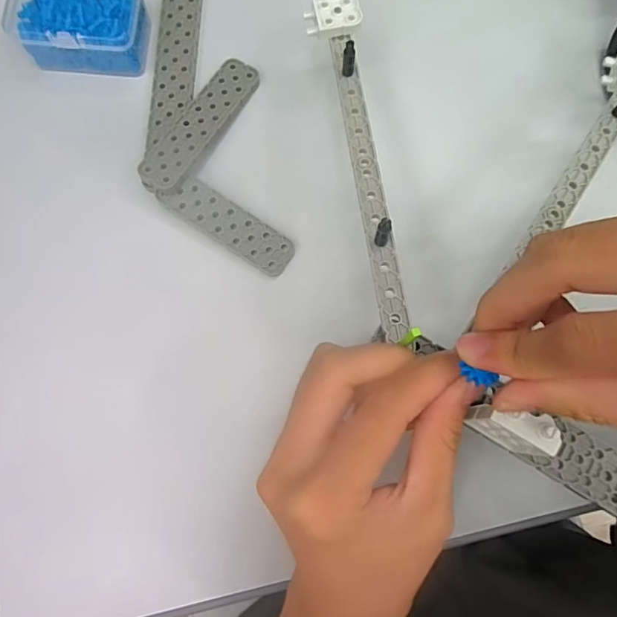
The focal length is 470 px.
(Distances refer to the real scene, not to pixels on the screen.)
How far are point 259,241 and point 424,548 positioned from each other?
0.583ft

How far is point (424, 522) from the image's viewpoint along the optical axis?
17.7cm

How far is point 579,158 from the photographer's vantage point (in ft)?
0.774

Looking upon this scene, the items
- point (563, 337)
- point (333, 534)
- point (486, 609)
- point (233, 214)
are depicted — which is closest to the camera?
point (563, 337)

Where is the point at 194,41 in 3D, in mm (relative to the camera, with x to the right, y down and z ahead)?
(-74, -173, 298)

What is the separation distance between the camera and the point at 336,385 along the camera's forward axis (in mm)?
176

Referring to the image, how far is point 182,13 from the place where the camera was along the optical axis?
0.986 ft

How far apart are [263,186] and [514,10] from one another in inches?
8.14

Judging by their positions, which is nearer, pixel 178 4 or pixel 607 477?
pixel 607 477

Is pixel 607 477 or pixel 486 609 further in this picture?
pixel 486 609

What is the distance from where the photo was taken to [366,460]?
16.6 cm

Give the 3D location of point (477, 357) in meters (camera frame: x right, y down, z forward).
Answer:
(0.058, 0.017, 0.165)

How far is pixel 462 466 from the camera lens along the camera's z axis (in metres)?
0.268

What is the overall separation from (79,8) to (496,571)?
464mm

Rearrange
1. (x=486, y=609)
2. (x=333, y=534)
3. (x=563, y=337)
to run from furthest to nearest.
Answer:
1. (x=486, y=609)
2. (x=333, y=534)
3. (x=563, y=337)

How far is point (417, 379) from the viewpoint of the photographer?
0.577ft

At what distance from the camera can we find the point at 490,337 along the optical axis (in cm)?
16.4

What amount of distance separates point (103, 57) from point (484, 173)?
0.245 meters

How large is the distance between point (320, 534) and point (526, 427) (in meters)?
0.083

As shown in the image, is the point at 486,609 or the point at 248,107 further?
the point at 486,609

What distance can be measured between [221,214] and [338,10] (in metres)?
0.131

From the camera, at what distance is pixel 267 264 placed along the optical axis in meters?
0.277

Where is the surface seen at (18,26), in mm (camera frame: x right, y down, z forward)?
(-172, -168, 273)
